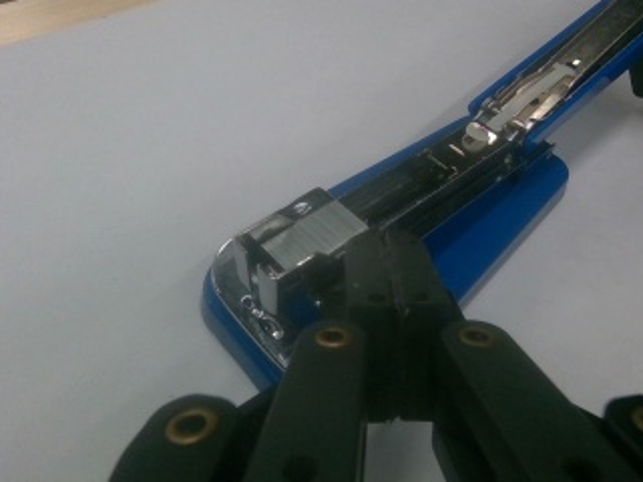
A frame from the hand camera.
The surface at (585, 334) appears at a camera distance of 12.6 centimeters.
The camera is separated from the surface at (304, 79) by 20.5 centimeters.
Measured from the camera, the farther of the surface at (276, 91) and the surface at (326, 239) is the surface at (276, 91).
The nearer to the camera, of the surface at (262, 83) and the surface at (131, 426), is the surface at (131, 426).
From where the picture was taken, the surface at (195, 378) is about 11.4 centimeters away.
